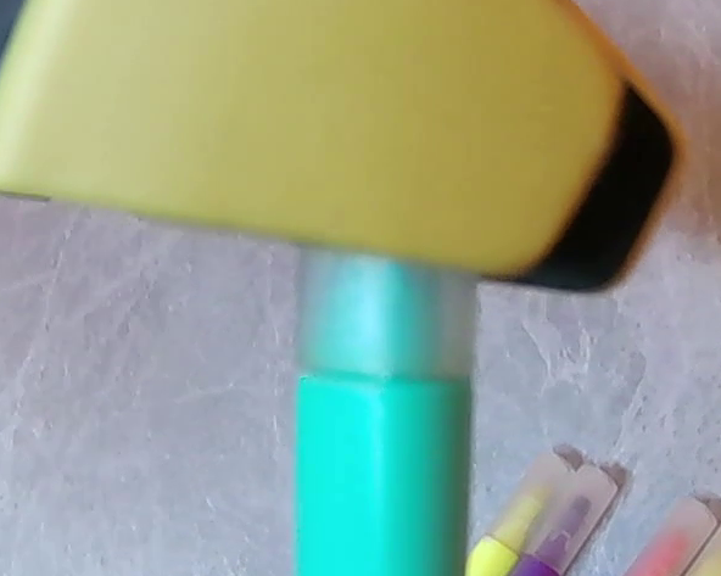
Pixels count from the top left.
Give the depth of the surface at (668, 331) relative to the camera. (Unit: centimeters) 28.9 cm
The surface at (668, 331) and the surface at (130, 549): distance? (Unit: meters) 0.232 m
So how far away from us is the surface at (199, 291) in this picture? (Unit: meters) 0.406 m
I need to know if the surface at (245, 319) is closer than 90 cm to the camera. yep
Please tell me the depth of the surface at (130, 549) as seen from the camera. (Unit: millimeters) 323 mm
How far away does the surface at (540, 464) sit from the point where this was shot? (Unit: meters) 0.271 m
